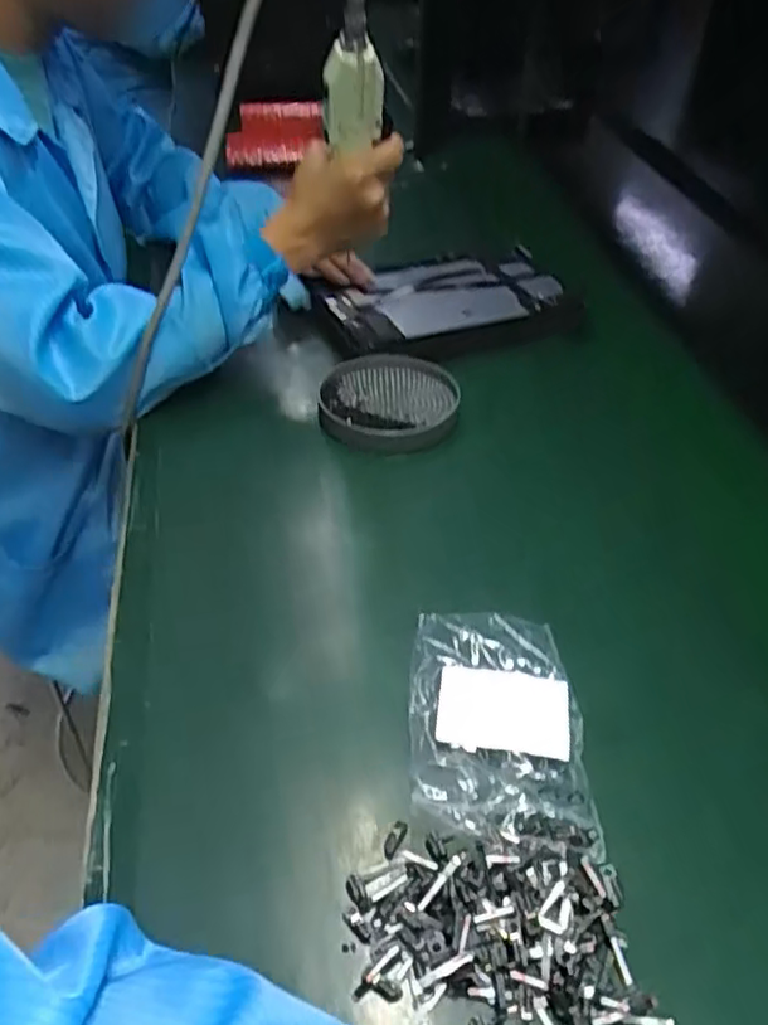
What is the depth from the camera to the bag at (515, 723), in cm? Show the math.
Opposite edges: (485, 612), (485, 836)
Real span across the line of sight: about 12.1 cm
Apparent span = 836 - 612 = 224 px
Focal length: about 810 px
Depth = focal length * real span / apparent span = 810 * 12.1 / 224 = 43.8 cm
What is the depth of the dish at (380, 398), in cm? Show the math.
Opposite edges: (318, 404), (460, 404)
Real span across the line of sight: about 11.9 cm
Apparent span = 460 - 318 = 142 px
Depth = focal length * real span / apparent span = 810 * 11.9 / 142 = 67.9 cm
